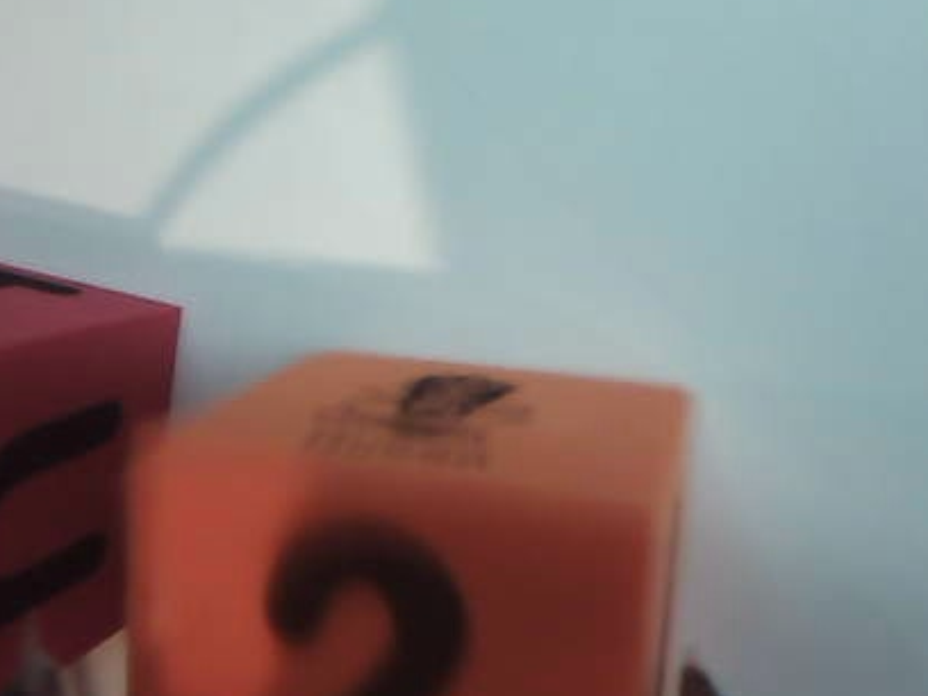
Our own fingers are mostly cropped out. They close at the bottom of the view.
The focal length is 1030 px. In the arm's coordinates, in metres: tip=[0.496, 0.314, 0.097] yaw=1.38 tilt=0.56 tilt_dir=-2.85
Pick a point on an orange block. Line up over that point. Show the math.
Orange block: pixel (408, 590)
Spot straight below the gripper: (366, 690)
Offset right in the picture ≈ 0.004 m
Offset up in the picture ≈ 0.011 m
Picture right, in the arm's axes = (cos(yaw), sin(yaw)) = (cos(1.38), sin(1.38)) = (0.190, 0.982)
Picture up, in the arm's axes = (-sin(yaw), cos(yaw)) = (-0.982, 0.190)
Move = offset right × picture right + offset up × picture up = 0.004 × (0.190, 0.982) + 0.011 × (-0.982, 0.190) = (-0.010, 0.006) m
Target = tip + move = (0.496, 0.314) + (-0.010, 0.006) = (0.486, 0.320) m
Distance to move = √((-0.010)² + 0.006²) = 0.012 m
Lined up to begin with (within 0.02 m)? 0.012 < 0.02, so yes
